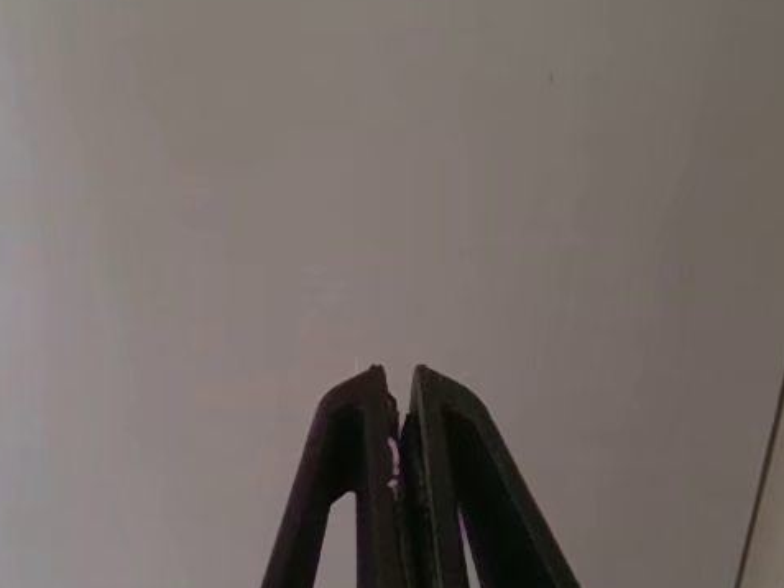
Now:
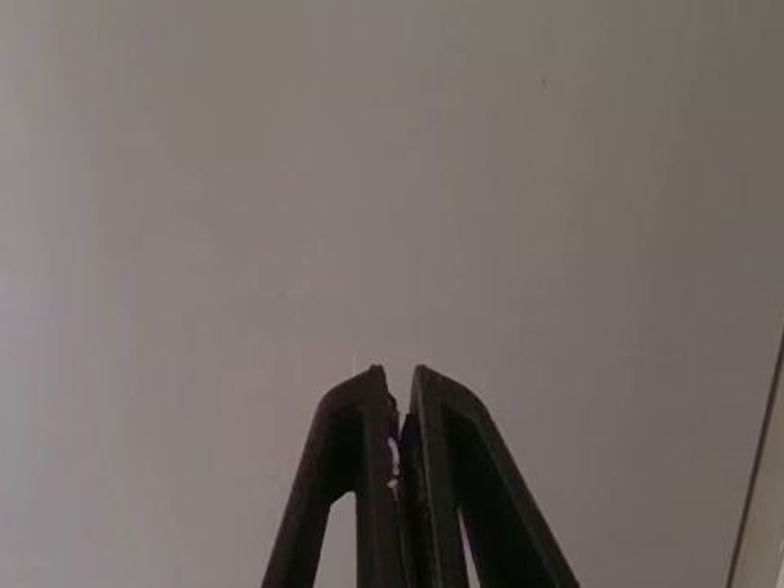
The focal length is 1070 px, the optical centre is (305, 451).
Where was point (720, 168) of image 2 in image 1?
[730, 166]
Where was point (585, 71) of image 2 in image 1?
[592, 67]
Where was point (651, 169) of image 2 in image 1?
[659, 168]
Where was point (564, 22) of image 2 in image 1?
[570, 16]
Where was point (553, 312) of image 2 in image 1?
[558, 314]
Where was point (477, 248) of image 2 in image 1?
[480, 249]
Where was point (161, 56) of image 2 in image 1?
[157, 53]
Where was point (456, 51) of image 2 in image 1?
[458, 47]
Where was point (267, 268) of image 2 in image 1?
[265, 269]
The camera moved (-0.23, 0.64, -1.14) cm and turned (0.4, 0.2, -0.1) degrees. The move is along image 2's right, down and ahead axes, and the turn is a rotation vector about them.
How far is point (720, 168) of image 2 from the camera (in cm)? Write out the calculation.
Same point in image 1: (730, 166)
Lens distortion: small
With the camera's turn undone = (730, 166) rotated by (-0.4, -0.2, 0.1) degrees = (725, 175)
Parallax in y = 175 − 168 = 7 px, too small to triangulate
Estimated depth ≈ 54.8 cm
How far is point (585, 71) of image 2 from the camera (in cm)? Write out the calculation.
Same point in image 1: (592, 67)
Lens distortion: small
With the camera's turn undone = (592, 67) rotated by (-0.4, -0.2, 0.1) degrees = (588, 76)
Parallax in y = 76 − 71 = 5 px, too small to triangulate
Estimated depth ≈ 51.6 cm
